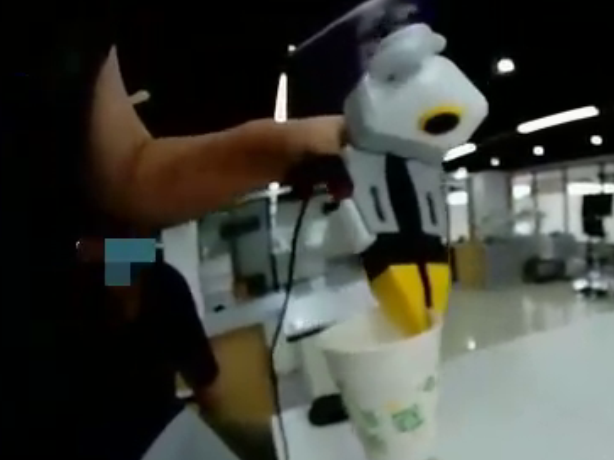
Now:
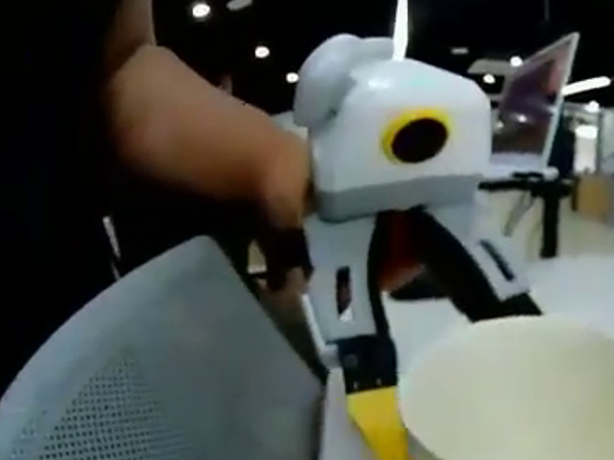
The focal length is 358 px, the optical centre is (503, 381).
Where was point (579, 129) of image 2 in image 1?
[450, 197]
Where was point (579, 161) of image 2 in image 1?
[453, 231]
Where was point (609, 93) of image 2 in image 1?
[476, 158]
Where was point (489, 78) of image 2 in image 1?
hidden
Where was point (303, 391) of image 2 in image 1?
out of view
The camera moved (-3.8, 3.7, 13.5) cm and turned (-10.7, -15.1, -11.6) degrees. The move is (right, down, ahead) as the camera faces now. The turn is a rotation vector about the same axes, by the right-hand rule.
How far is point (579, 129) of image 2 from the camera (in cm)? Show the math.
Match in image 1: (450, 197)
Lens distortion: too large to triangulate
Depth by eye ≈ 497.8 cm
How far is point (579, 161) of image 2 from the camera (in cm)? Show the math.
Match in image 1: (453, 231)
Lens distortion: too large to triangulate
Depth by eye ≈ 524.7 cm
